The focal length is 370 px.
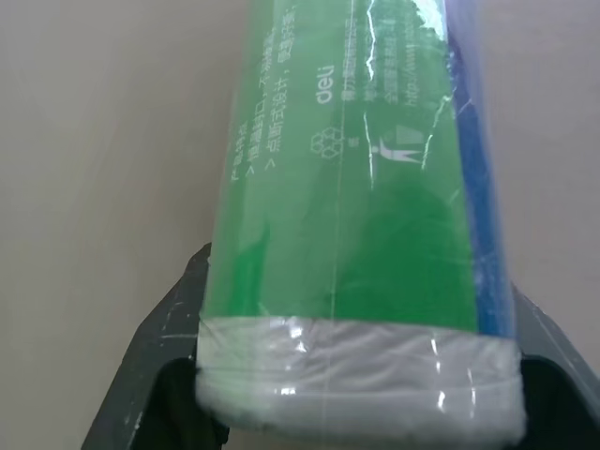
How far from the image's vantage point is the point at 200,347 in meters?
0.060

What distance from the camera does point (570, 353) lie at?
0.064 m

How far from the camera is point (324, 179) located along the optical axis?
5.8cm

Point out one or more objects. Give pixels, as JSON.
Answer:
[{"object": "tube", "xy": [365, 215]}]

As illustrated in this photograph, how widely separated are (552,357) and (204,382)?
5.8 cm

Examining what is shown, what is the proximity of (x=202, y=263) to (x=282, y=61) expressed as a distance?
41 mm

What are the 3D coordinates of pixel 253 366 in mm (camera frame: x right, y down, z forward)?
(-7, 21, 56)

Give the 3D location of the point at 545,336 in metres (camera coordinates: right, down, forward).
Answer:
(0.045, 0.020, 0.067)

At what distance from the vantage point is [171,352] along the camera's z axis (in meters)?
0.060

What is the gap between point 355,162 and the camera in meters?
0.058

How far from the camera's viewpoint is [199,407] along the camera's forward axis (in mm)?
61

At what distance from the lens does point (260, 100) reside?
0.065 meters

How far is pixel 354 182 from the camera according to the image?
0.189 ft

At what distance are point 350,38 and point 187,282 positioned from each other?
0.173ft
